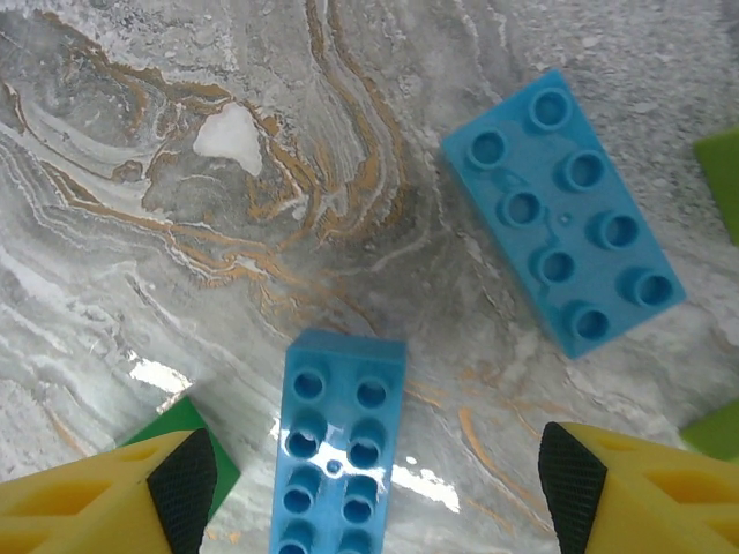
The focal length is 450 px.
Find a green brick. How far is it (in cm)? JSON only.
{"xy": [180, 418], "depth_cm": 13.7}
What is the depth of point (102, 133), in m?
0.134
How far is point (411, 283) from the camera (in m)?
0.132
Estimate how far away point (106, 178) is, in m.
0.136
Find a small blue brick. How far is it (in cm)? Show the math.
Position in the image: (535, 170)
Edge pixels: (497, 107), (626, 330)
Size in pixels = √((626 - 497)² + (330 - 107)²) = 258 px
True size ≈ 6.2 cm
Depth = focal length · true size / size in pixels = 450 · 6.2 / 258 = 10.8 cm
